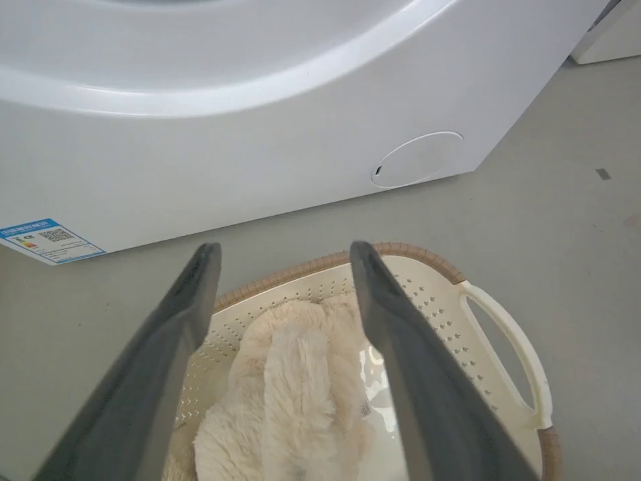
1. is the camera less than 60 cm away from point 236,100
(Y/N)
Y
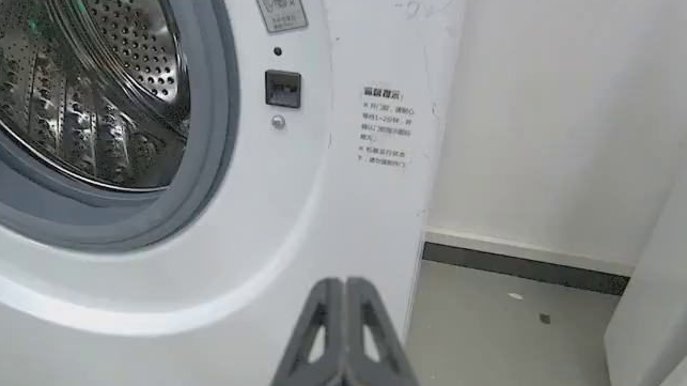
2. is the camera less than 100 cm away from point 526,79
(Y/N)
Y
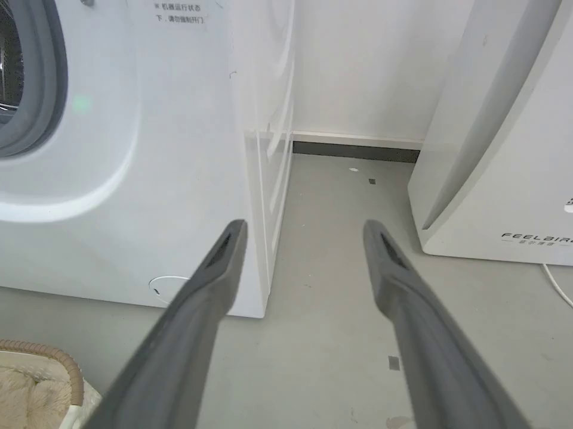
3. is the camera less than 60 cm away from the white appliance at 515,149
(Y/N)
Y
